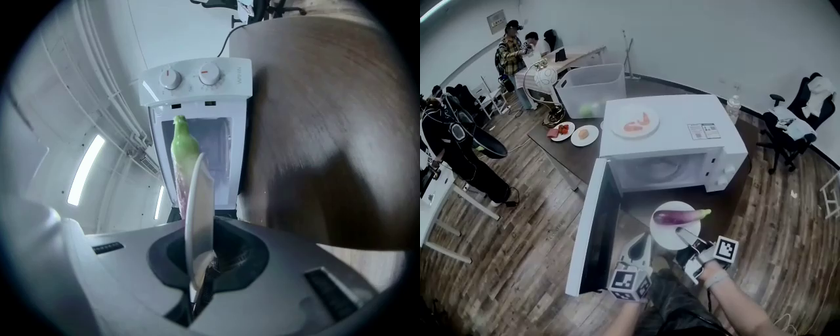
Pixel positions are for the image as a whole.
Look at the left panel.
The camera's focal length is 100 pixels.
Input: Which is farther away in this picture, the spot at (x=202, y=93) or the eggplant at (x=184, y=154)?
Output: spot at (x=202, y=93)
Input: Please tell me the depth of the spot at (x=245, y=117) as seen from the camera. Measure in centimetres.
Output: 20.3
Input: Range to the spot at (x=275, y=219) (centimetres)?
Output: 12.3
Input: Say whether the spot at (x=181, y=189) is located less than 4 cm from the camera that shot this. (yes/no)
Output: No
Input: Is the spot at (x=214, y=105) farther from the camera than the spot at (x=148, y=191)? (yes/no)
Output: No
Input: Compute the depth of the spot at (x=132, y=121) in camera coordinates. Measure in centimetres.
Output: 186.6
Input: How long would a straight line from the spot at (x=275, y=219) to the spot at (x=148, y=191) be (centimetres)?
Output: 417.1
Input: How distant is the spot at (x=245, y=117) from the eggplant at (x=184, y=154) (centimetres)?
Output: 17.8
